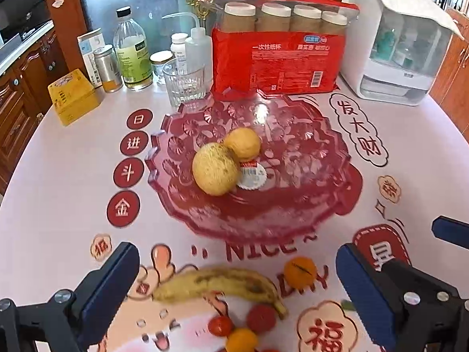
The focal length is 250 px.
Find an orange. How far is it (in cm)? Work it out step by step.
Position in the image: (245, 143)
Edge pixels: (233, 129), (255, 158)
Span in pixels = sqrt((255 - 233)^2 + (158 - 129)^2) = 36 px
Physical span: about 5.3 cm
Depth = focal length * physical span / span in pixels = 250 * 5.3 / 36 = 36.8 cm
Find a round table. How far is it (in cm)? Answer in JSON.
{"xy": [49, 186], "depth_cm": 34.7}
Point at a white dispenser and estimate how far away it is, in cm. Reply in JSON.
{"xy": [395, 51], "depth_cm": 40.7}
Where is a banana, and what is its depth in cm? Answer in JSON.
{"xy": [220, 286], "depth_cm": 24.2}
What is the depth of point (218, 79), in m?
0.44
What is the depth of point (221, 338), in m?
0.23
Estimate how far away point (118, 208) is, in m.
0.33
